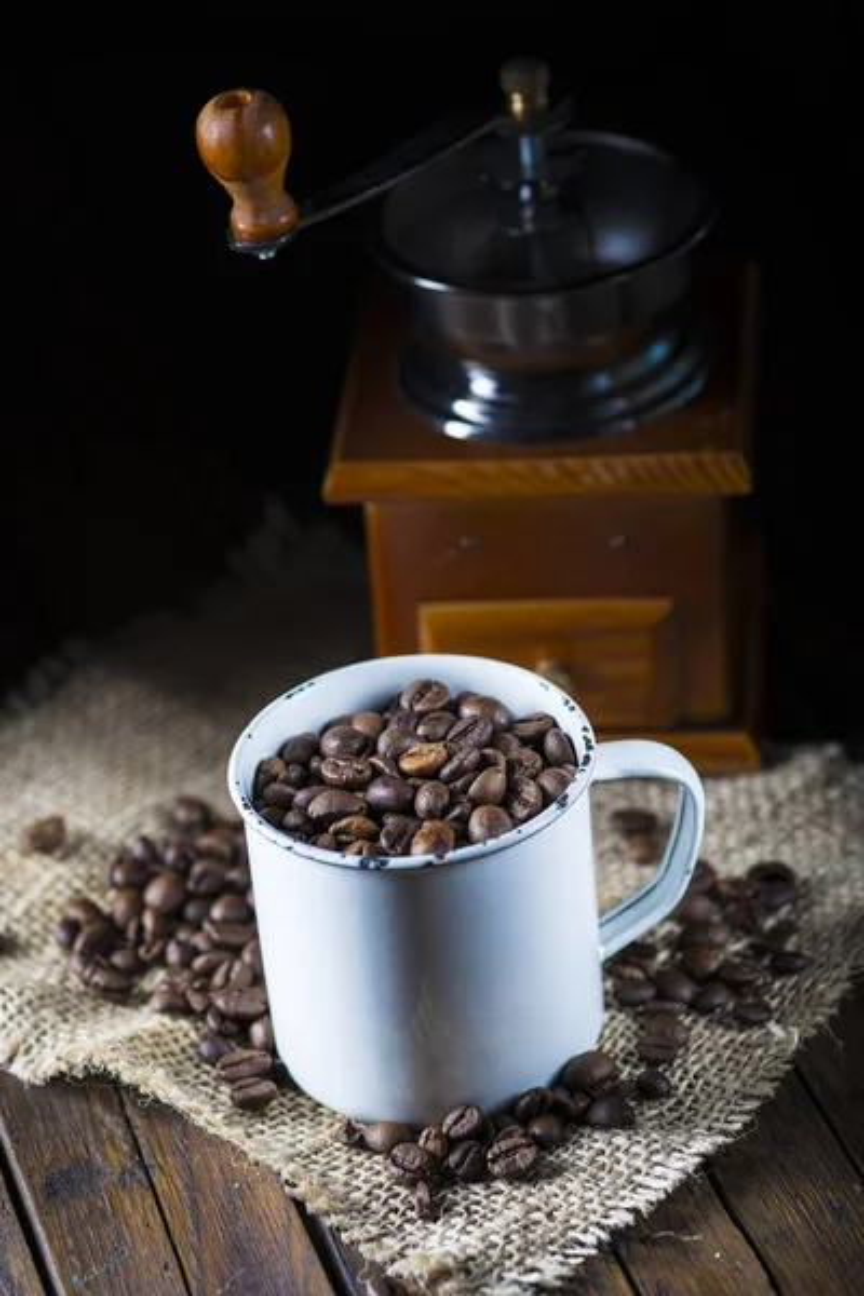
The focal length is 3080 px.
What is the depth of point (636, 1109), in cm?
73.6
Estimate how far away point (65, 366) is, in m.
0.93
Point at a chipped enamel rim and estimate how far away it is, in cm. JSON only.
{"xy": [366, 700], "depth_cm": 74.9}
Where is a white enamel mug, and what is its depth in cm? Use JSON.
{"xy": [450, 923], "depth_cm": 69.6}
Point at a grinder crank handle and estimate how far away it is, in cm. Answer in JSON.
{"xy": [264, 154], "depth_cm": 71.1}
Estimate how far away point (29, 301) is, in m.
0.91
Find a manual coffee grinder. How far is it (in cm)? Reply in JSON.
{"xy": [541, 402], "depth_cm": 83.2}
